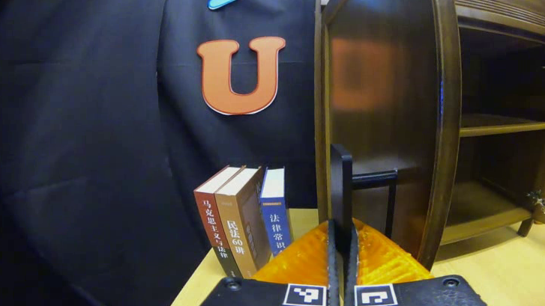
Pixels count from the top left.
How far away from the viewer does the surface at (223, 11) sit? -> The surface at (223, 11) sits about 74.0 cm away.
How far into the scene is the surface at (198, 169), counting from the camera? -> Approximately 90.6 cm.
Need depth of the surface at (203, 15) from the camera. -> Its depth is about 75.0 cm.
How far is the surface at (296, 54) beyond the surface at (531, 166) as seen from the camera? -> 42.3 cm.
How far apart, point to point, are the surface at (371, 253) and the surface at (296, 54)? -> 78.4 cm or so.
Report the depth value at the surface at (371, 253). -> About 9.9 cm.
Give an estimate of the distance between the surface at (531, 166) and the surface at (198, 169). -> About 107.4 cm, straight-line.
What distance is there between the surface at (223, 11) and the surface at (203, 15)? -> My estimate is 8.4 cm.
